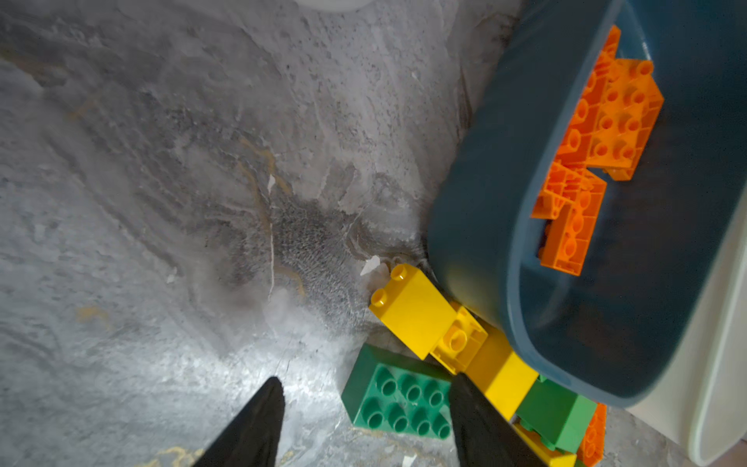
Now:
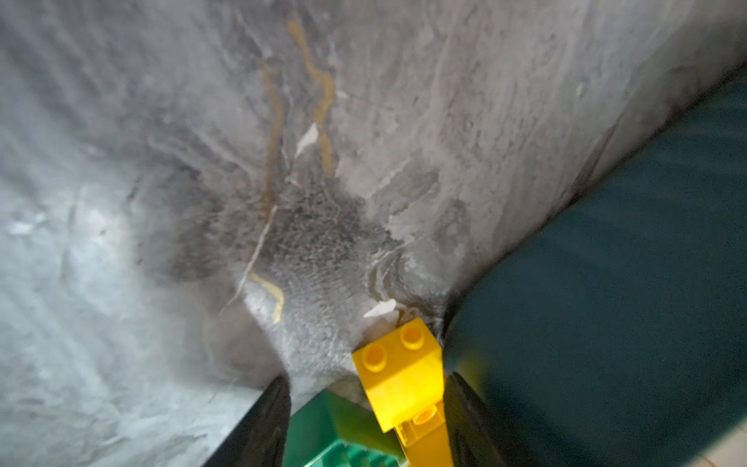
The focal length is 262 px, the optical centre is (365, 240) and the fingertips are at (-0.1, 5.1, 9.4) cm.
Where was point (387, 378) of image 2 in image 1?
[391, 304]
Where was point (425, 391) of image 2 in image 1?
[434, 313]
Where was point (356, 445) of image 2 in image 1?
[399, 369]
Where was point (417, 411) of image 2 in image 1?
[443, 335]
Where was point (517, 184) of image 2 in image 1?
[414, 144]
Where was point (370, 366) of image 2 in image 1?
[376, 303]
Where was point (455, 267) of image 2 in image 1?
[408, 216]
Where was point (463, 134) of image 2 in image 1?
[354, 138]
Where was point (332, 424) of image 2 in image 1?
[374, 361]
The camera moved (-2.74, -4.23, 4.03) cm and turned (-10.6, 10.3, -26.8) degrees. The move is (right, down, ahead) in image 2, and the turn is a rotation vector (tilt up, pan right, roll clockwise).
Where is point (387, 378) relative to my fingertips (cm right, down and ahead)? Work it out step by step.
In image 1: (391, 304)
Lens distortion: small
Corrected for the turn = (391, 304) rotated by (10.6, -10.3, 26.8) degrees = (325, 250)
Disparity in y = 250 − 378 = -128 px
Pixels from centre = 250 − 240 = 10 px
Depth = (focal length × move down − pixels from centre × move ahead) / disparity = (262 × (-4.23) − 10 × 4.03) / (-128) = (-1108.26 − 40.3) / (-128) = -1148.56 / (-128) = 9.0 cm
Right of the camera ≈ 0.8 cm
Down from the camera ≈ 4.4 cm
Offset = (right, down, depth) − fingertips = (0.8, 4.4, 9.0) − (-0.1, 5.1, 9.4) = (0.9, -0.7, -0.4) cm
If I closed now, would that point be between the fingertips? yes
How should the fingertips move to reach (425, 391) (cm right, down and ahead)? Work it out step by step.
In image 1: (434, 313)
Lens distortion: small
Corrected for the turn = (434, 313) rotated by (10.6, -10.3, 26.8) degrees = (358, 275)
Disparity in y = 275 − 391 = -116 px
Pixels from centre = 275 − 240 = 35 px
Depth = (focal length × move down − pixels from centre × move ahead) / disparity = (262 × (-4.23) − 35 × 4.03) / (-116) = (-1108.26 − 141.05) / (-116) = -1249.31 / (-116) = 10.8 cm
Right of the camera ≈ 2.5 cm
Down from the camera ≈ 5.8 cm
Offset = (right, down, depth) − fingertips = (2.5, 5.8, 10.8) − (-0.1, 5.1, 9.4) = (2.6, 0.7, 1.4) cm
If I closed now, would that point be between the fingertips? maybe
